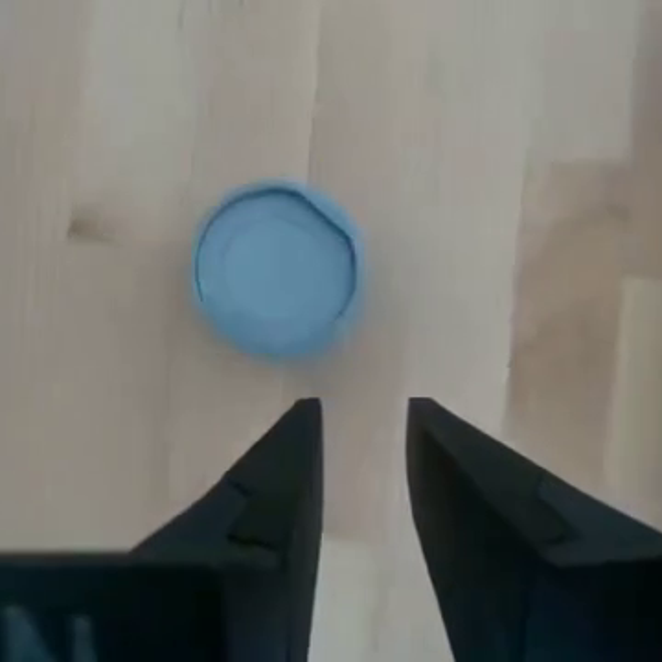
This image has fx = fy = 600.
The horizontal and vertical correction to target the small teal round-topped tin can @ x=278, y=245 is 0.9 in to the left and 0.1 in up.
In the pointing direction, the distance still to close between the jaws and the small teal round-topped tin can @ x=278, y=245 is 5.6 in.
